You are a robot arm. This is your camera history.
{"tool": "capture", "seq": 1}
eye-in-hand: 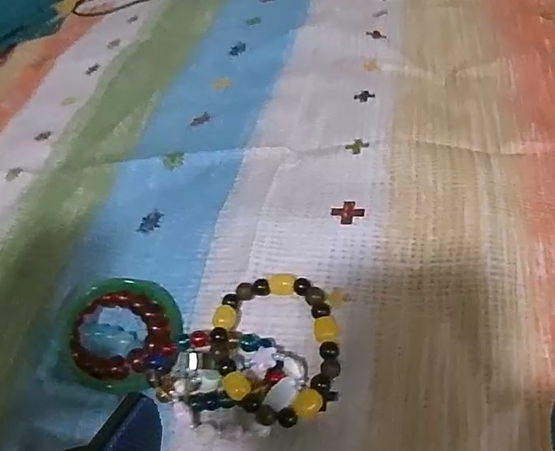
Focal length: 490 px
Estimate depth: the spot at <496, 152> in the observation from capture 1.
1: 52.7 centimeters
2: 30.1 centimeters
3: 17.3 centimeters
2: 30.1 centimeters
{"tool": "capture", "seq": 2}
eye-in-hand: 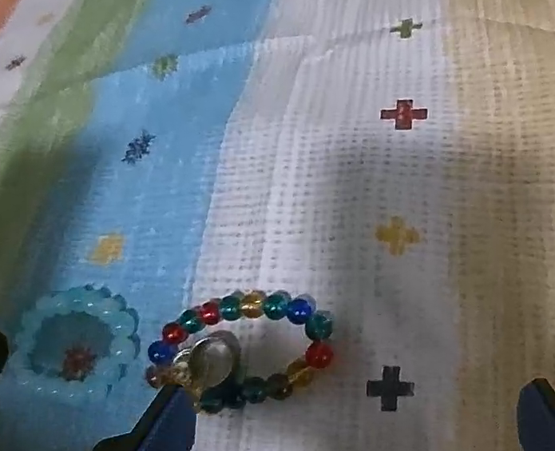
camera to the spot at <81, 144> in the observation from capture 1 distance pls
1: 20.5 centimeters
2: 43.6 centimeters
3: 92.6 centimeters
2: 43.6 centimeters
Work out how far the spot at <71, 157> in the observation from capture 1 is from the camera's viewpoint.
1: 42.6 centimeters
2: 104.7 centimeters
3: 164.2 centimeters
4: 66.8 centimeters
1: 42.6 centimeters
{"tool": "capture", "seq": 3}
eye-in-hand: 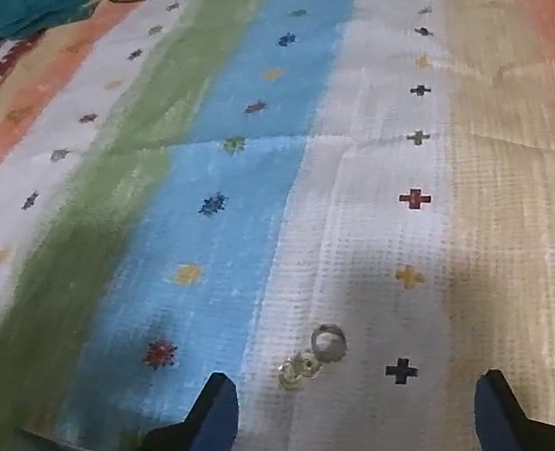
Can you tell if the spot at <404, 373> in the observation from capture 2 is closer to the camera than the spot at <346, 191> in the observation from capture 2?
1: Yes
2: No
1: Yes
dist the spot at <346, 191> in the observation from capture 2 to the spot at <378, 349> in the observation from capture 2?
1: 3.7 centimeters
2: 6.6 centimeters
2: 6.6 centimeters
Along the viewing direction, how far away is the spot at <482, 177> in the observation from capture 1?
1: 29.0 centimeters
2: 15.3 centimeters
1: 29.0 centimeters
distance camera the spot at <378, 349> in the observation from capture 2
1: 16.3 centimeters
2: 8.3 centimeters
1: 16.3 centimeters
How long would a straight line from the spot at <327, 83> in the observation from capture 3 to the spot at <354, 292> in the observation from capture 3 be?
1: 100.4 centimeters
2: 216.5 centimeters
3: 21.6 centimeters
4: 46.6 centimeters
3: 21.6 centimeters
